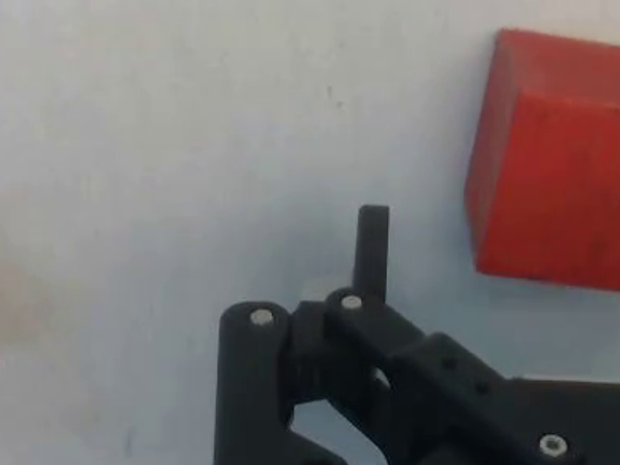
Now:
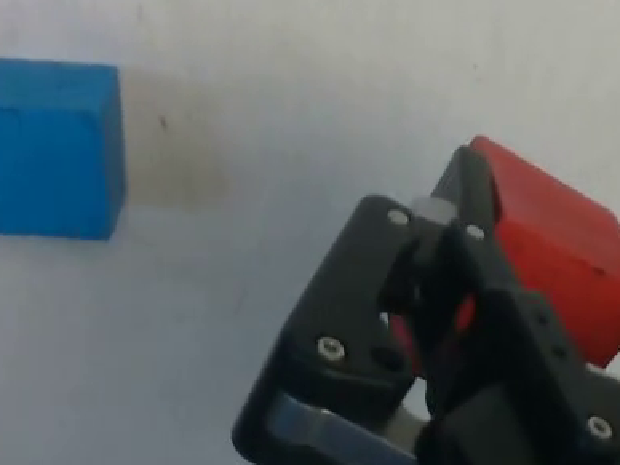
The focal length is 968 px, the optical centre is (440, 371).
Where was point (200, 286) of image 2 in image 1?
[75, 433]
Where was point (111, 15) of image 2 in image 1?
out of view
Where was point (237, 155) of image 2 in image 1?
[56, 272]
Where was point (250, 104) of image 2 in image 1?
[47, 206]
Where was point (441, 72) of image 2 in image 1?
[285, 109]
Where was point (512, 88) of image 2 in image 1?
[391, 108]
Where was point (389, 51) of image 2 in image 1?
[203, 97]
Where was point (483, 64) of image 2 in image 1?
[339, 85]
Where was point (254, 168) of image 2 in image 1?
[85, 283]
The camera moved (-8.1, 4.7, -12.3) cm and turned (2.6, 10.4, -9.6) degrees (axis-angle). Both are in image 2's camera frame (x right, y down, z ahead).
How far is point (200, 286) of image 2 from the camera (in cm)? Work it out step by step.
In image 1: (75, 433)
Lens distortion: small
With the camera's turn undone = (75, 433) rotated by (-2.6, -10.4, 9.6) degrees = (-153, 402)
Parallax in x = -153 - 200 = -353 px
Pixels from centre = -153 - 440 = -593 px
Depth = (focal length * move right - pixels from centre * move ahead) / parallax = (968 * (-8.1) - (-593) * (-12.3)) / (-353) = (-7840.8 - 7293.9) / (-353) = -15134.7 / (-353) = 42.9 cm
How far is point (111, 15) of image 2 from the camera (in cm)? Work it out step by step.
In image 1: out of view, so can't triangulate
Depth by eye ≈ 36.4 cm
